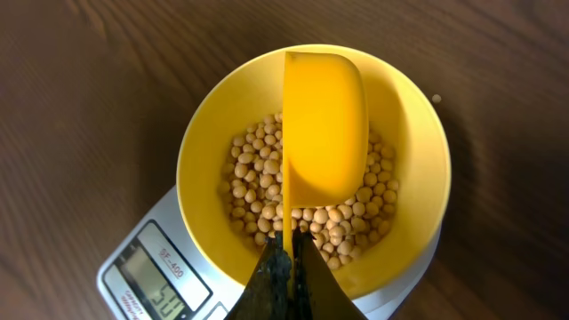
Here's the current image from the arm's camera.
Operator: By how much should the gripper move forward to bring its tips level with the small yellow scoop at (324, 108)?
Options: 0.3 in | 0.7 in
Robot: 0.7 in
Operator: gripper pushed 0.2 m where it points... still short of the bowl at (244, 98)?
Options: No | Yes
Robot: No
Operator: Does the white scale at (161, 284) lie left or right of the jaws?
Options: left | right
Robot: left
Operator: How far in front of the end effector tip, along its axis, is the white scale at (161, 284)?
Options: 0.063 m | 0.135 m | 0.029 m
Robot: 0.063 m
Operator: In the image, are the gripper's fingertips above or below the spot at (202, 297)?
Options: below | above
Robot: above
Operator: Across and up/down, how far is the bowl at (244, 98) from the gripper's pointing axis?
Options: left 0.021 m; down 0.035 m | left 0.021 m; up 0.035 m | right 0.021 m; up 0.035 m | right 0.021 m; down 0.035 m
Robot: left 0.021 m; up 0.035 m
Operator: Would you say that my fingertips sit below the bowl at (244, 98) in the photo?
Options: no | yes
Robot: yes
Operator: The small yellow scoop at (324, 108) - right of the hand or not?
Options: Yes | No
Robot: Yes
